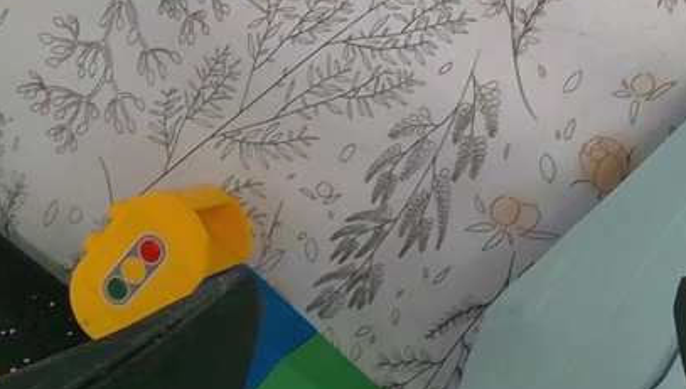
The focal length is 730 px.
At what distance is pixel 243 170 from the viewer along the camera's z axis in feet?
0.934

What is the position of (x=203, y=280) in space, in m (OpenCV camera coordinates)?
(-0.047, 0.030, 0.263)

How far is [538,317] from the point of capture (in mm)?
247

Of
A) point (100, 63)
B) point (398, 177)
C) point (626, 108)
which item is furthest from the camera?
point (100, 63)

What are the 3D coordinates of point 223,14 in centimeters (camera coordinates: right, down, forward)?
(-4.3, -6.7, 28.1)

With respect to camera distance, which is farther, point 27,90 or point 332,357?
point 27,90

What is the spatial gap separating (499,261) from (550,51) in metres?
0.076

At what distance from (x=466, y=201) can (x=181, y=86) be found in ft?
0.385

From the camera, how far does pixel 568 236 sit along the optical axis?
226 millimetres

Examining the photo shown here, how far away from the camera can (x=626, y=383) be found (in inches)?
9.52

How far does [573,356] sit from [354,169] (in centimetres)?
10.4

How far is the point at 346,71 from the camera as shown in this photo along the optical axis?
0.266 metres

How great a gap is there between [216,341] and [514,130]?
0.149 metres

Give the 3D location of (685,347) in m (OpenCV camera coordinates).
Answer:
(0.068, 0.031, 0.135)

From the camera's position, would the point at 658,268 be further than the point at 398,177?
No

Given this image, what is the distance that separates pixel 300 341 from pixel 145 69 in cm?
12.0

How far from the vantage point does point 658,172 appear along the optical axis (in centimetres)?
23.0

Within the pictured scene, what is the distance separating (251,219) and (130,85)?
0.231 ft

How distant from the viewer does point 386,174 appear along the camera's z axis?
0.265 meters

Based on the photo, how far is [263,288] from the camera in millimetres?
281

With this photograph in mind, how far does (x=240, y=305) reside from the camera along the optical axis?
144 mm

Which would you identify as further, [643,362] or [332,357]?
[332,357]

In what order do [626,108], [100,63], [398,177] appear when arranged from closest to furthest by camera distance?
[626,108] < [398,177] < [100,63]
